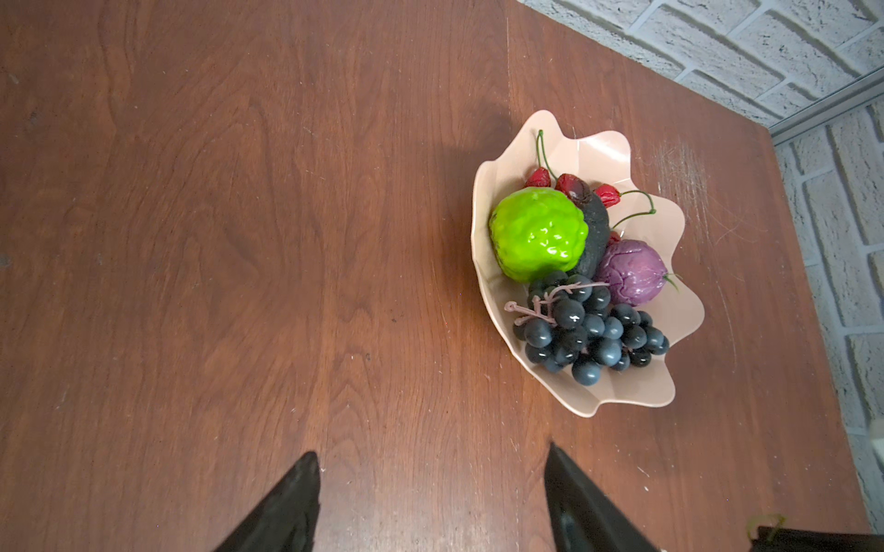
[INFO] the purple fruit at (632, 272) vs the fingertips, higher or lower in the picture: higher
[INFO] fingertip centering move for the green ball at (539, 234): right: 8.7 cm, up: 1.0 cm
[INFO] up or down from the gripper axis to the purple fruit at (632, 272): down
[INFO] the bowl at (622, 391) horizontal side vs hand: right
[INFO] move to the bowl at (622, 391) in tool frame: right: 15.8 cm, down: 10.2 cm, forward: 13.1 cm
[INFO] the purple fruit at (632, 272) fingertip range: 26.9 cm
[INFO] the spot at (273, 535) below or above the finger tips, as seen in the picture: below
